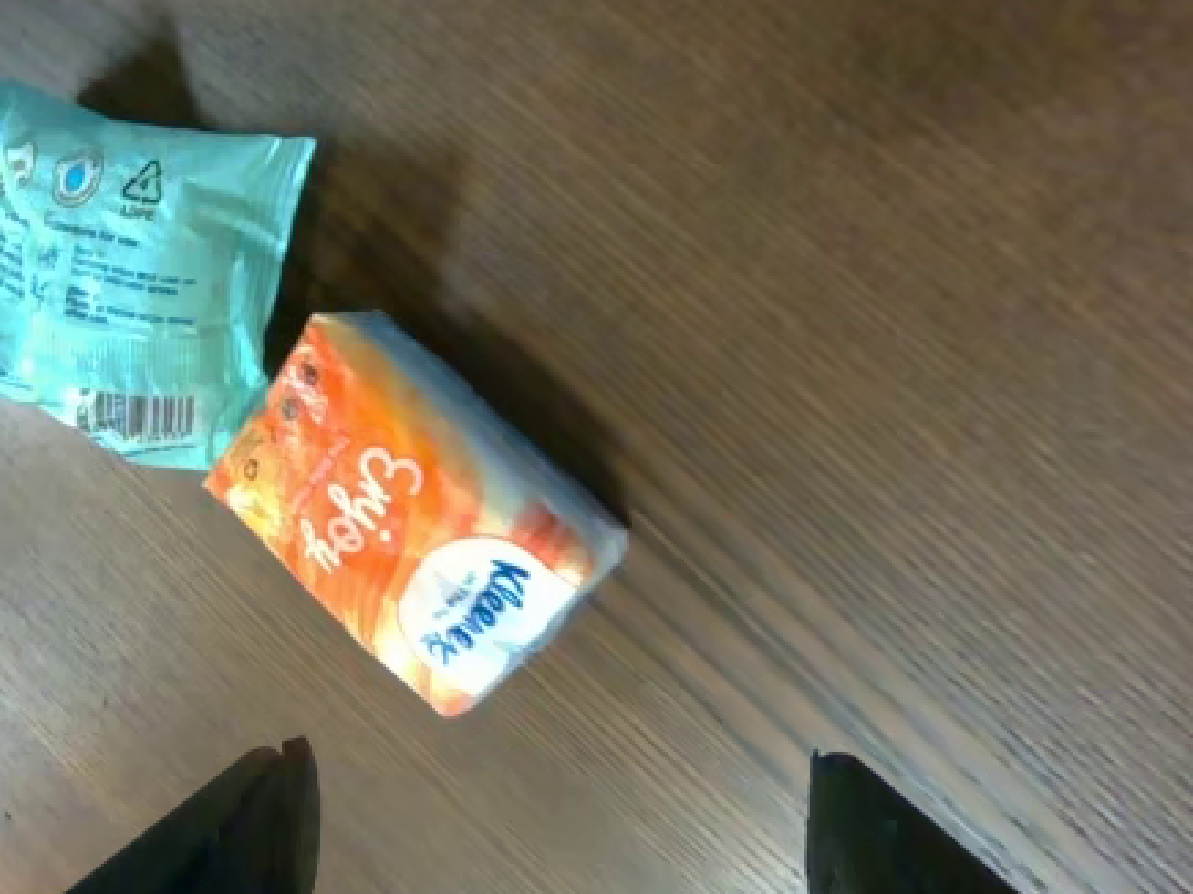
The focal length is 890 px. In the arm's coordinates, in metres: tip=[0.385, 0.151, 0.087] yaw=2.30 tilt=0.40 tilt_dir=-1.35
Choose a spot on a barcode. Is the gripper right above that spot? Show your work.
Barcode: pixel (149, 416)
Going straight down, the gripper lands at: (704, 546)
Gap right in the picture ≈ -0.110 m
Gap up in the picture ≈ 0.025 m
Picture right, in the arm's axes = (cos(yaw), sin(yaw)) = (cos(2.30), sin(2.30)) = (-0.666, 0.746)
Picture up, in the arm's axes = (-sin(yaw), cos(yaw)) = (-0.746, -0.666)
Move = gap right × picture right + gap up × picture up = -0.110 × (-0.666, 0.746) + 0.025 × (-0.746, -0.666) = (0.055, -0.099) m
Goal = tip + move = (0.385, 0.151) + (0.055, -0.099) = (0.440, 0.052) m
Distance to move = √(0.055² + (-0.099)²) = 0.113 m
Lined up (within 0.02 m)? 0.113 ≥ 0.02, so no
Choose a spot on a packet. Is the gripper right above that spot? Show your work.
Packet: pixel (58, 236)
Going straight down, the gripper lands at: (704, 546)
Gap right in the picture ≈ -0.123 m
Gap up in the picture ≈ 0.062 m
Picture right, in the arm's axes = (cos(yaw), sin(yaw)) = (cos(2.30), sin(2.30)) = (-0.666, 0.746)
Picture up, in the arm's axes = (-sin(yaw), cos(yaw)) = (-0.746, -0.666)
Move = gap right × picture right + gap up × picture up = -0.123 × (-0.666, 0.746) + 0.062 × (-0.746, -0.666) = (0.036, -0.133) m
Goal = tip + move = (0.385, 0.151) + (0.036, -0.133) = (0.421, 0.018) m
Distance to move = √(0.036² + (-0.133)²) = 0.138 m
Lined up (within 0.02 m)? 0.138 ≥ 0.02, so no
